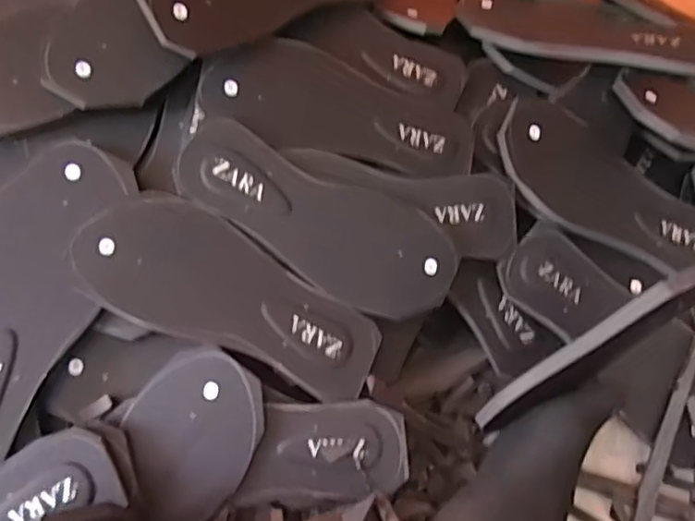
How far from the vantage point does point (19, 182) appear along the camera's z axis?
0.48 m

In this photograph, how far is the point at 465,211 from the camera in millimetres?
545

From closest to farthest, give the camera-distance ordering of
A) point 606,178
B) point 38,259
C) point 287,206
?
point 38,259 < point 287,206 < point 606,178

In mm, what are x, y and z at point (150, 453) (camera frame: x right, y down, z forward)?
(-151, 147, 468)

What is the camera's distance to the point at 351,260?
0.52 m

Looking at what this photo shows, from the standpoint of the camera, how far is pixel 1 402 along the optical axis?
0.45m

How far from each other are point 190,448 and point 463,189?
31.6 cm

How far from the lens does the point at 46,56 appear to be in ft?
1.60

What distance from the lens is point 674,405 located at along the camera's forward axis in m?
0.54

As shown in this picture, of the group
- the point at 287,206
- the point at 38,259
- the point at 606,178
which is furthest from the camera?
the point at 606,178

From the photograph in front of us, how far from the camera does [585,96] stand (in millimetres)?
614

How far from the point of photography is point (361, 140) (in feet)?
1.78

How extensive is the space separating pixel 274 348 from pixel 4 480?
0.21m

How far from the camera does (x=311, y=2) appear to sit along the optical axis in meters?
0.56

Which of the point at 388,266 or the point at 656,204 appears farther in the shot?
the point at 656,204

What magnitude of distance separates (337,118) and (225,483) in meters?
0.32

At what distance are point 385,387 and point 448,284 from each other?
103 mm

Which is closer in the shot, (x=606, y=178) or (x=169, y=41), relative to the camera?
(x=169, y=41)

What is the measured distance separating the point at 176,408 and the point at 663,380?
41.9cm

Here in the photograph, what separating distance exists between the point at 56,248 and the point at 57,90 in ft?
0.43

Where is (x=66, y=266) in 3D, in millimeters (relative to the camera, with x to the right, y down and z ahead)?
(-212, 5, 461)

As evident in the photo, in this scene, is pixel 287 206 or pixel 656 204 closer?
pixel 287 206

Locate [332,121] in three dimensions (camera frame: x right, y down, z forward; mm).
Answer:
(-13, -123, 539)
